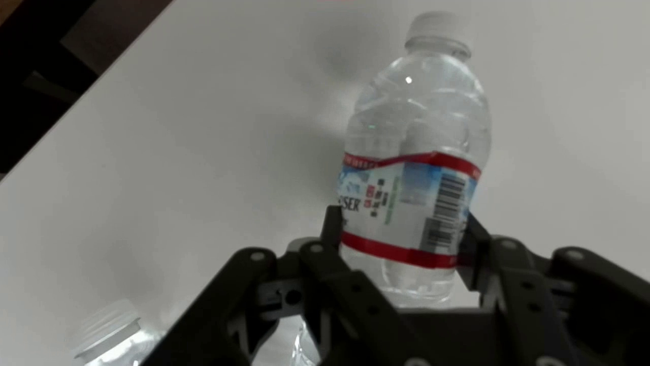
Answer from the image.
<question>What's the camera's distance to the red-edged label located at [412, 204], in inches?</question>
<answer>5 in</answer>
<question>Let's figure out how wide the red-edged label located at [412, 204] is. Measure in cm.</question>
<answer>5 cm</answer>
